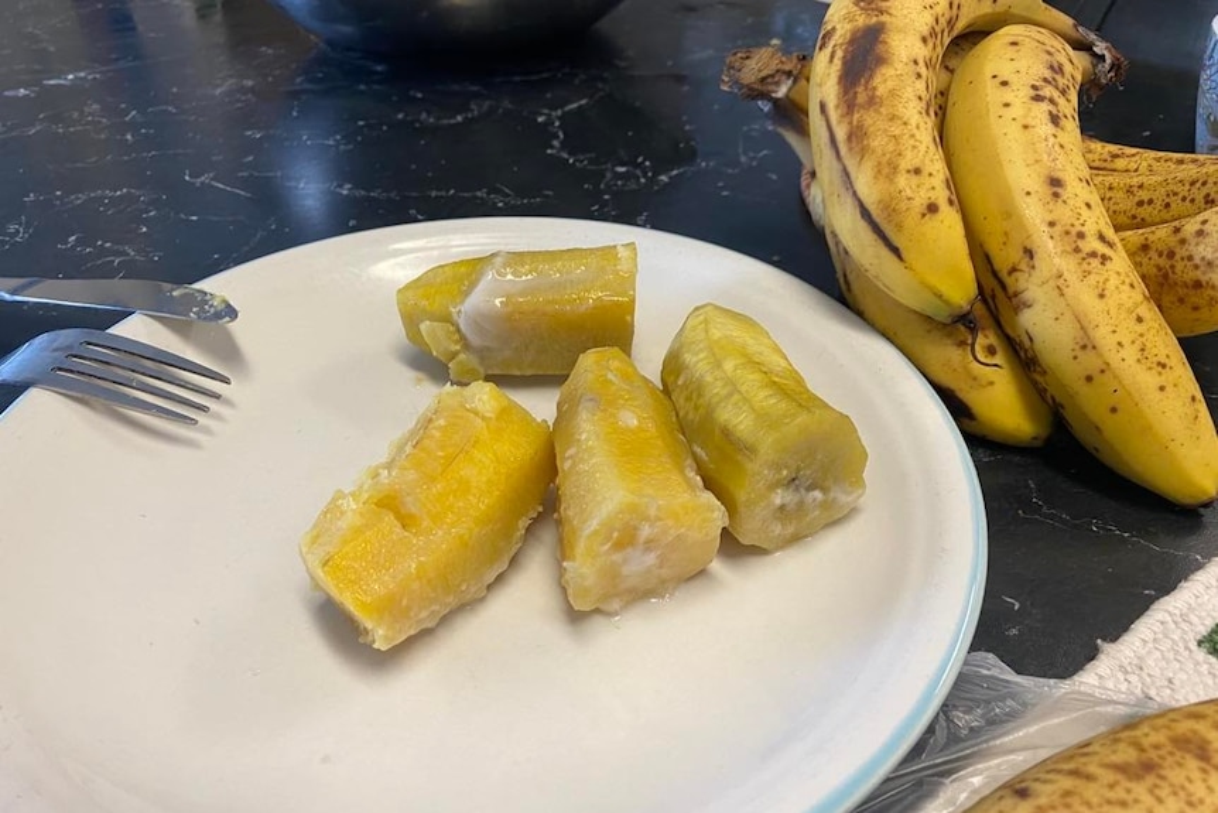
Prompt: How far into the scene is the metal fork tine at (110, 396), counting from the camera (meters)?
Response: 0.413

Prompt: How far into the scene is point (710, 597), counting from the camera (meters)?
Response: 0.379

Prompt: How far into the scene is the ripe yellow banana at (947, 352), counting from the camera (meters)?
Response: 0.431

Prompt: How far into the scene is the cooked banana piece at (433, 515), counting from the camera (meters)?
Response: 0.368

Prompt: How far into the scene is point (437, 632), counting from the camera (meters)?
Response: 0.371

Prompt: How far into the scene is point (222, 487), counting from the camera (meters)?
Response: 0.406

